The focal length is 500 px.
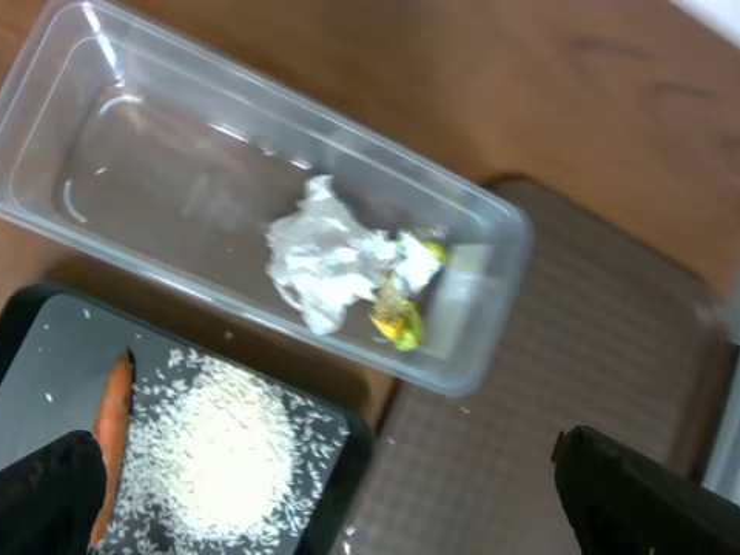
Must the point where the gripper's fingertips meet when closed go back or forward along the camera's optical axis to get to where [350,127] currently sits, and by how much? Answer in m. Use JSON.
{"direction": "forward", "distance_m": 0.211}

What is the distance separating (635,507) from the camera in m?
0.077

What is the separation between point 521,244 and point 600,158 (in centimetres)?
20.7

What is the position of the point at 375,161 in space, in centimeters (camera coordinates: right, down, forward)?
(0.3, -7.9, 34.2)

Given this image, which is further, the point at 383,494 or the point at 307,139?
the point at 383,494

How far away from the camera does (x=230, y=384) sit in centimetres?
37.3

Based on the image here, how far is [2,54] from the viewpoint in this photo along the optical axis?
1.074 ft

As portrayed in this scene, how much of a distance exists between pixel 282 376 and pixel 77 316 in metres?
0.156

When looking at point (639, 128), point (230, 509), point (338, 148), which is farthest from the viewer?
point (639, 128)

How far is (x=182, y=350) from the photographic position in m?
0.362

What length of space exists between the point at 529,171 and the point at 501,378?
18.6 centimetres

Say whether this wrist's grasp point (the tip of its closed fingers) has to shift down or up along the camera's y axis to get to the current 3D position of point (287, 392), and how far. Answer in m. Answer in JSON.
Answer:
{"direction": "down", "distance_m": 0.056}

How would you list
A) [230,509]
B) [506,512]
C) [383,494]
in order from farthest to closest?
[506,512]
[383,494]
[230,509]

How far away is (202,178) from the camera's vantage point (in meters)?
0.369

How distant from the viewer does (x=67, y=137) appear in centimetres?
33.5

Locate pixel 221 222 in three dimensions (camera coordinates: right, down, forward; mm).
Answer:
(-113, -42, 373)

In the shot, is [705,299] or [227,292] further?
[705,299]

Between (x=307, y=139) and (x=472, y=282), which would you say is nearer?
(x=307, y=139)

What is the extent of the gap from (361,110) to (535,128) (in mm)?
165

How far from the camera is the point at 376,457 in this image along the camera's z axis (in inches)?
16.16

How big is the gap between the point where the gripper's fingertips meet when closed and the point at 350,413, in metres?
0.319

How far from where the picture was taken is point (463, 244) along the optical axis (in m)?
0.405

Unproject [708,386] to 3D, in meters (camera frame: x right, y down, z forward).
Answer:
(0.327, 0.106, 0.512)

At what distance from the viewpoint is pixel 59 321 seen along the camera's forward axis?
0.335 m

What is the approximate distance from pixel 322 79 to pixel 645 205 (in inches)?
13.05

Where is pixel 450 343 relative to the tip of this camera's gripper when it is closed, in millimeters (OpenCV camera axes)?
(66, 13, 270)

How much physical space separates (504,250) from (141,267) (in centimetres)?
23.5
